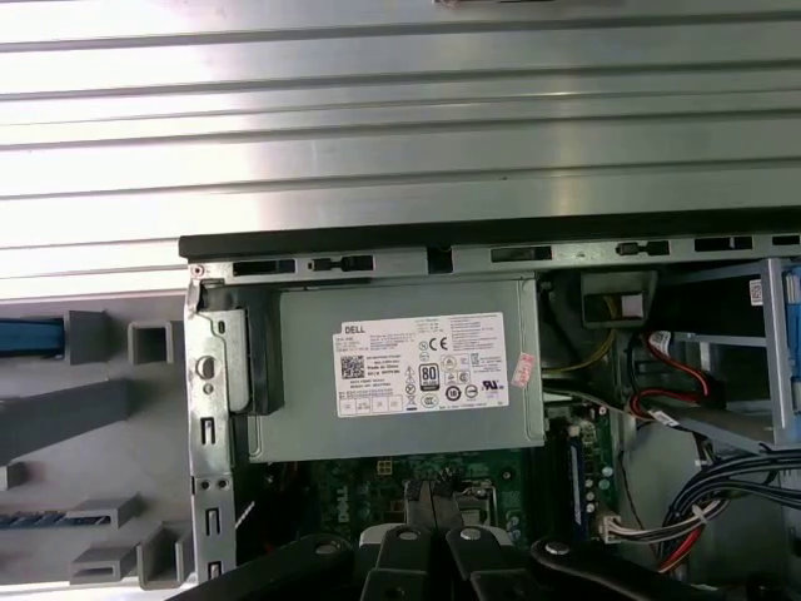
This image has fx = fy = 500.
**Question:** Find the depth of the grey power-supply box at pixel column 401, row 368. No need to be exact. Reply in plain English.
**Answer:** The grey power-supply box at pixel column 401, row 368 appears at a camera distance of 9 inches.

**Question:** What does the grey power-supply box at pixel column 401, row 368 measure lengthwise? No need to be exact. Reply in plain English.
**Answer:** The longest measurement of the grey power-supply box at pixel column 401, row 368 is around 4 inches.

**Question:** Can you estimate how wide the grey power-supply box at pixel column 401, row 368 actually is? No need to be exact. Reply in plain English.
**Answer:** The estimated width of the grey power-supply box at pixel column 401, row 368 is 3 inches.

